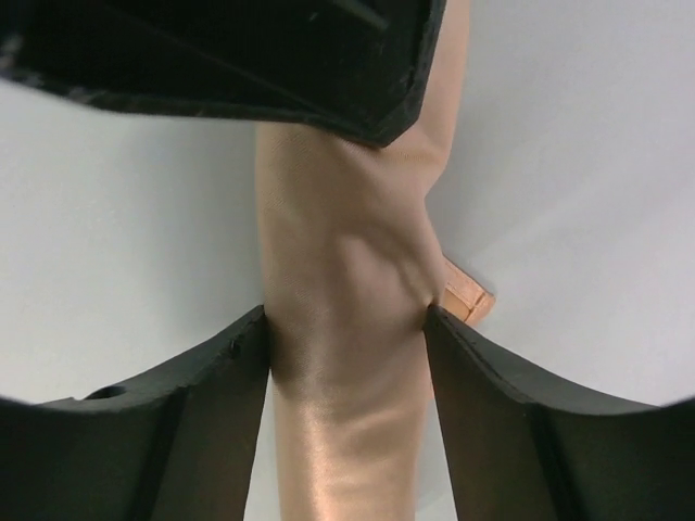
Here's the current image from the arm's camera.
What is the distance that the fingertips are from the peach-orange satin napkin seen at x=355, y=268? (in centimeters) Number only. 3.1
